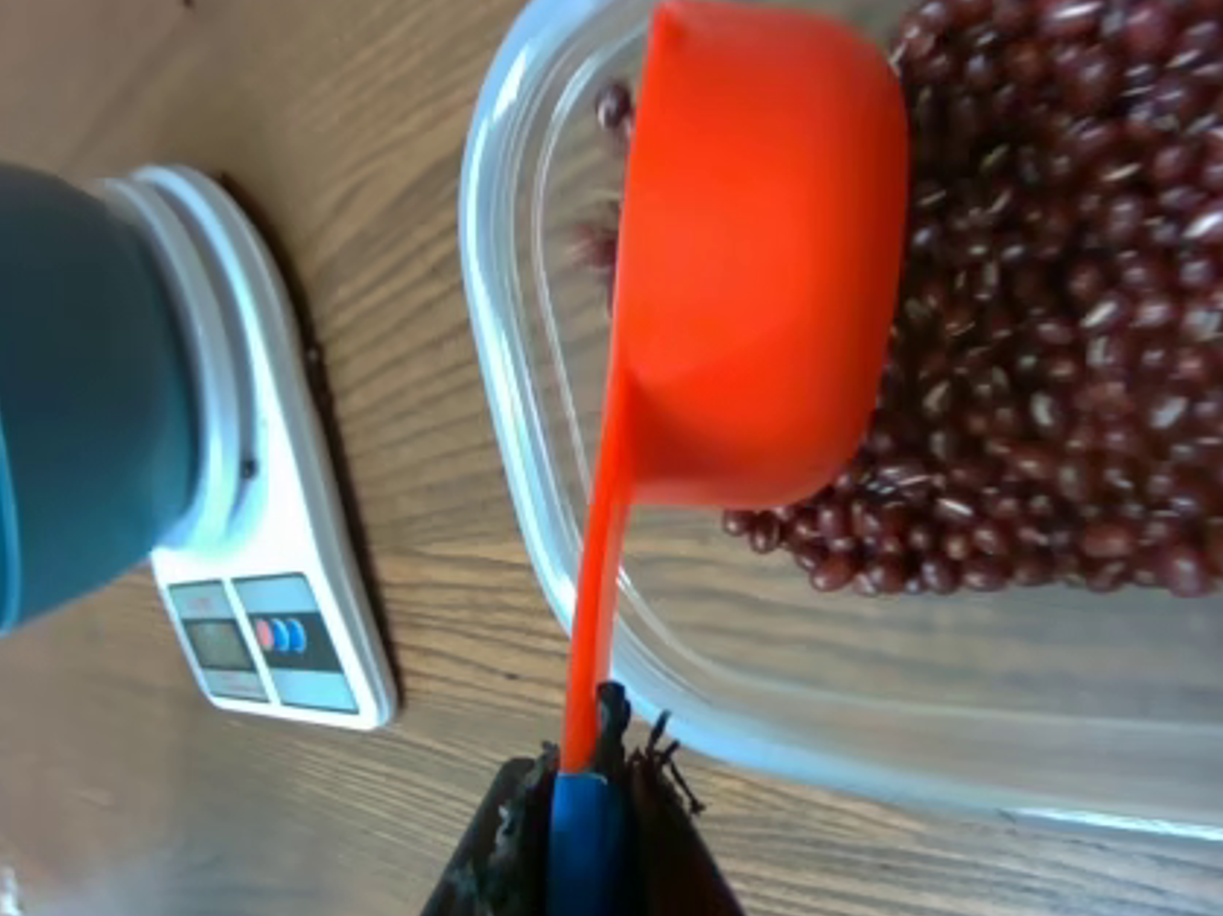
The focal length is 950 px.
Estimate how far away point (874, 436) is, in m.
0.154
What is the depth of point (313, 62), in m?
0.304
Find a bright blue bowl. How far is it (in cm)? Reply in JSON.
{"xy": [13, 293], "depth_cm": 26.5}
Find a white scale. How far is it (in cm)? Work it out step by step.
Location: (252, 561)
Edge pixels: (148, 167), (299, 718)
Span in pixels = sqrt((299 - 148)**2 + (718 - 167)**2) = 571 px
Real span ~ 21.5 cm
Distance = focal length * real span / span in pixels = 950 * 21.5 / 571 = 35.8 cm
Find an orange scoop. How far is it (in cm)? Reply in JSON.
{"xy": [772, 138], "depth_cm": 10.2}
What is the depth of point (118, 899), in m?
0.684
